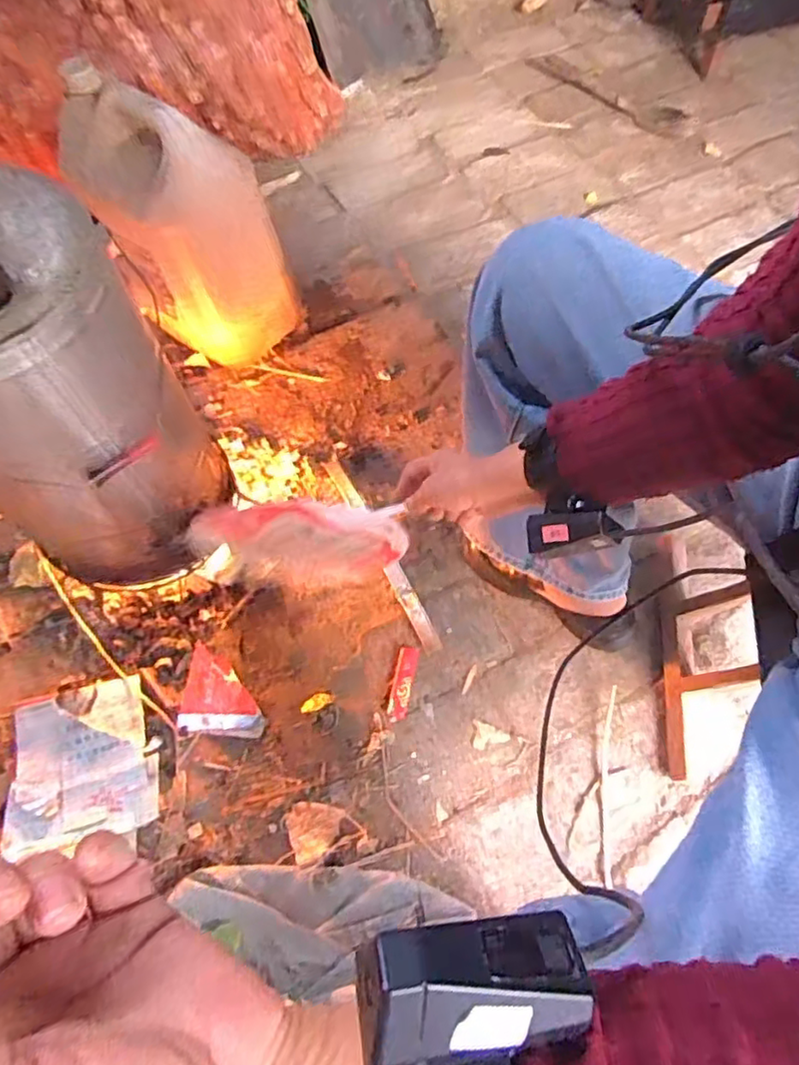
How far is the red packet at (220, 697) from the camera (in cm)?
78.0
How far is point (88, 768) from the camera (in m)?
0.719
